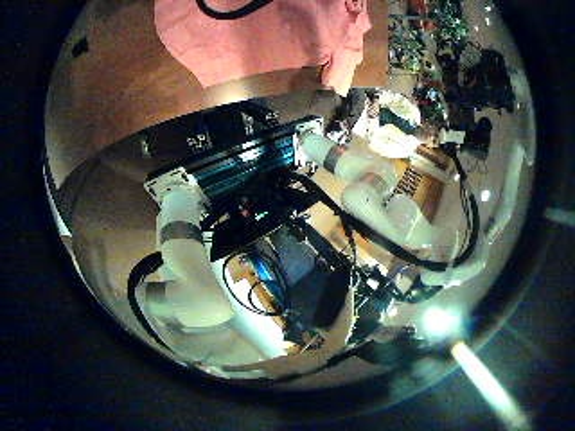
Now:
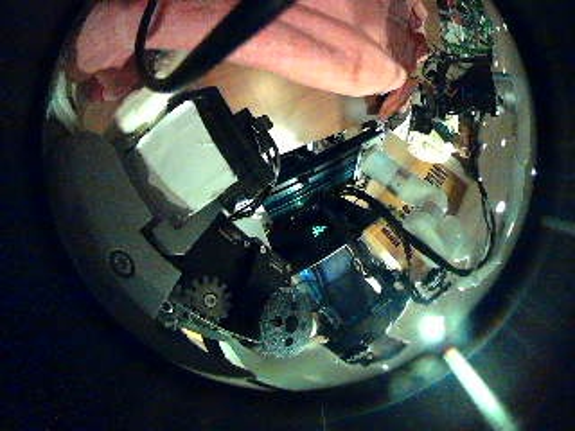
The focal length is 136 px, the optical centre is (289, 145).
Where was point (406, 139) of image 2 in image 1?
[366, 136]
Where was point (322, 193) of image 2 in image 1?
[261, 175]
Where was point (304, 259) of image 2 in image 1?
[239, 241]
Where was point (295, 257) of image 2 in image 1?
[232, 240]
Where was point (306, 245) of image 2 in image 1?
[245, 229]
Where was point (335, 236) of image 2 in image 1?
[273, 218]
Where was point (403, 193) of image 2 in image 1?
[339, 168]
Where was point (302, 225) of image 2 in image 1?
[247, 212]
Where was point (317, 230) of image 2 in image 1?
[259, 216]
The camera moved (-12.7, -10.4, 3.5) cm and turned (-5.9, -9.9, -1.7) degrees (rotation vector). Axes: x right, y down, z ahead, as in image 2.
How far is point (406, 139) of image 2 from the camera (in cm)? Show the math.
Same point in image 1: (366, 136)
Lens distortion: too large to triangulate
Depth ~ 84.1 cm
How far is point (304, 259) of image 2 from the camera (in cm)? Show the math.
Same point in image 1: (239, 241)
Lens distortion: too large to triangulate
Depth ~ 31.3 cm
